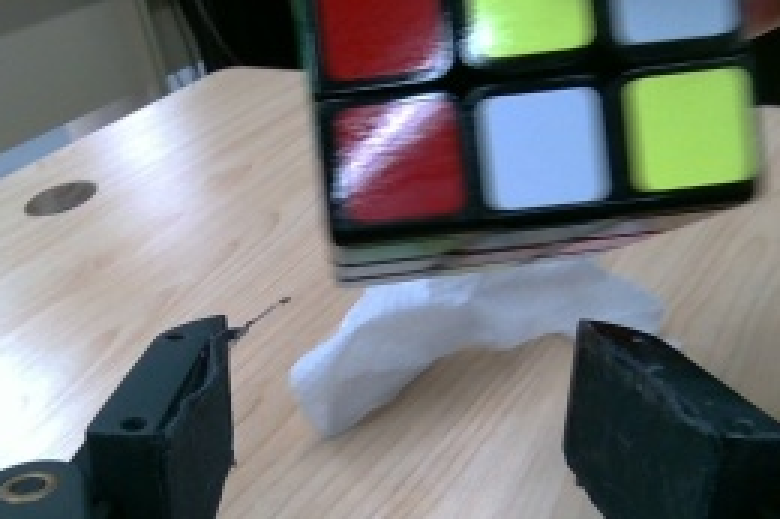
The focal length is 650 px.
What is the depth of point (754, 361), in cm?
22.7
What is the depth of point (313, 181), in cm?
39.2
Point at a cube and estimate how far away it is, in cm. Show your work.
Pixel: (532, 124)
Edges: (319, 141), (751, 97)
Span in pixels = sqrt((751 - 319)**2 + (141 - 97)**2) = 434 px
Real span ~ 5.3 cm
Distance from the camera = focal length * real span / span in pixels = 650 * 5.3 / 434 = 7.9 cm
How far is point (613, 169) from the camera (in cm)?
8.0
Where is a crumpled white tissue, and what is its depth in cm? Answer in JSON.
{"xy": [451, 331], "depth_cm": 24.8}
